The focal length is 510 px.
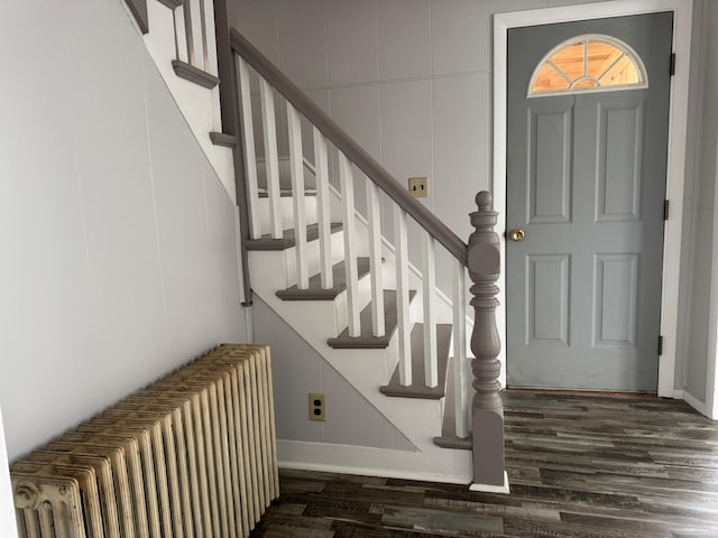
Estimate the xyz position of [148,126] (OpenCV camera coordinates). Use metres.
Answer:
(-0.68, -0.46, 1.65)

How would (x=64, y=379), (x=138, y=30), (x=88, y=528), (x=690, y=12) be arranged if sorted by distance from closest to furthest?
(x=88, y=528) < (x=64, y=379) < (x=138, y=30) < (x=690, y=12)

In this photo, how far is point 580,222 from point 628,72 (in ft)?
2.79

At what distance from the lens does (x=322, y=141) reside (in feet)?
7.06

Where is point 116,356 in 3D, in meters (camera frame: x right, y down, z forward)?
(-0.71, 0.26, 1.50)

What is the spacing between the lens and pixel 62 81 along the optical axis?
1.31 m

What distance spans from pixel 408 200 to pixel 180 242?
884mm

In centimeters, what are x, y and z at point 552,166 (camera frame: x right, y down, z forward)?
(111, -59, 293)

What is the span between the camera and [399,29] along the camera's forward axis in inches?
116

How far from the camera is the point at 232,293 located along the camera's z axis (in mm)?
2166

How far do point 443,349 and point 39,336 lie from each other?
72.9 inches

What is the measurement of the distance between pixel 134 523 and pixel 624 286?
276 cm

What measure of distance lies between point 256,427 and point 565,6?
2678 mm

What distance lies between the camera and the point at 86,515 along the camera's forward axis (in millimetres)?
1062

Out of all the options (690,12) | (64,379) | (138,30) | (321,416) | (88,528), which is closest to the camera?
(88,528)

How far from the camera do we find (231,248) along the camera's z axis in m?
2.17

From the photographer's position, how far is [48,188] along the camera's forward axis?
125 centimetres

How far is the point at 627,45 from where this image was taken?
2768mm

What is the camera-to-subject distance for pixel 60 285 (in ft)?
4.21

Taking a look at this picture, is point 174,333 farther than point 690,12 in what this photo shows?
No

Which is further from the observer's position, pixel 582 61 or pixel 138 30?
pixel 582 61

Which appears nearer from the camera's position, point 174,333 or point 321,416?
point 174,333

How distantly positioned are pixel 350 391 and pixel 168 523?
1015mm
